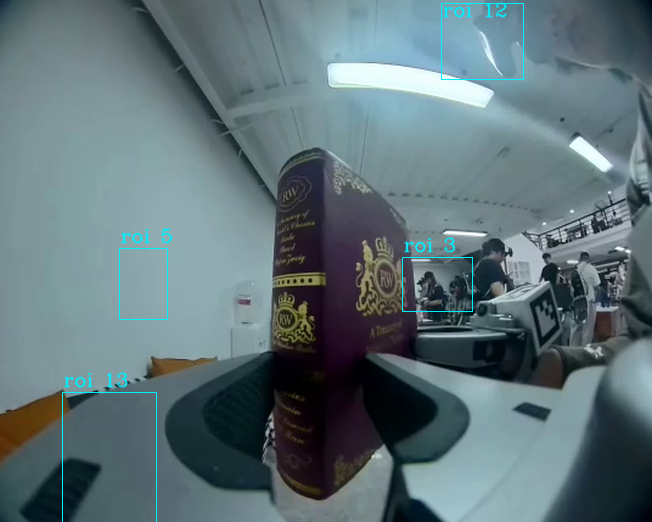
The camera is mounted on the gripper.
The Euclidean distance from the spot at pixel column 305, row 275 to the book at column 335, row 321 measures 0.1 feet.
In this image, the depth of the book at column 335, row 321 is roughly 0.3 feet.
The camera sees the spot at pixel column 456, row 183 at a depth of 8.0 feet.
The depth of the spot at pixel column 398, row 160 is 7.0 feet.
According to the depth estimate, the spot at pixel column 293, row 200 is 0.3 feet from the camera.
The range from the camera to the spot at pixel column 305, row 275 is 0.3 feet.
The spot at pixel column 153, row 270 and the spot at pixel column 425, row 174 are 10.4 feet apart.
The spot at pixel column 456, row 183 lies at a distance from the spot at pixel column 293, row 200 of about 11.0 feet.
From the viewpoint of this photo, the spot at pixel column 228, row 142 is 5.1 feet away.
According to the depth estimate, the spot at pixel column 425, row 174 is 7.7 feet from the camera.
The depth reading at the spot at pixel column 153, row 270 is 2.9 feet.
